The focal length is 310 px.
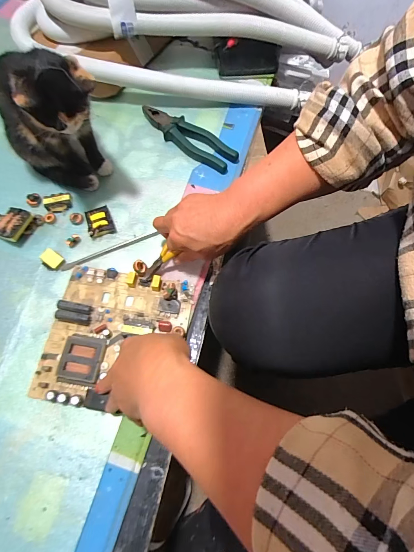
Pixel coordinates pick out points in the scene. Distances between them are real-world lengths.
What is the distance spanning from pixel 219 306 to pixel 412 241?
0.168 m

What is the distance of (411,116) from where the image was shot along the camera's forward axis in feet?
0.874

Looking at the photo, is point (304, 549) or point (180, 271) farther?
point (180, 271)

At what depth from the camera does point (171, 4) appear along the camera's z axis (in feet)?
1.690

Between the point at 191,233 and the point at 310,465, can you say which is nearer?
the point at 310,465

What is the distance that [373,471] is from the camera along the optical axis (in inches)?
5.99

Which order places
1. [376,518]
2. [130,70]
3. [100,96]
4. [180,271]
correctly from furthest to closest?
[100,96] → [130,70] → [180,271] → [376,518]

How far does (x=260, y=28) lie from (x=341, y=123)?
16.03 inches

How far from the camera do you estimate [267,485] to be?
162 millimetres

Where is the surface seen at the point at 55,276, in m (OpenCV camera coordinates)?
(-0.223, 0.000, 0.453)

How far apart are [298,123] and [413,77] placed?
0.336ft

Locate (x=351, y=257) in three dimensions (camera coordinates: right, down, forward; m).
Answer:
(0.128, -0.016, 0.270)

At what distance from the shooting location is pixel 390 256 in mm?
266

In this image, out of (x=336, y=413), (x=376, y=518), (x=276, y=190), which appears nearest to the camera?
(x=376, y=518)

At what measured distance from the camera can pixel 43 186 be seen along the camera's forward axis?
51.4cm

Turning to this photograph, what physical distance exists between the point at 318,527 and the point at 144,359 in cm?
16.0

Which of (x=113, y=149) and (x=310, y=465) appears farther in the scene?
(x=113, y=149)

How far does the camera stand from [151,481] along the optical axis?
1.182 ft

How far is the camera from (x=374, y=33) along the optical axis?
816mm

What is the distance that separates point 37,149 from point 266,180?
1.121 feet

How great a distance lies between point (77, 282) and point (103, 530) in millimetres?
300

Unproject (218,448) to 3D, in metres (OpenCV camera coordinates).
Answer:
(0.007, 0.105, 0.186)

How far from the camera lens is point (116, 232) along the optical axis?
480 millimetres
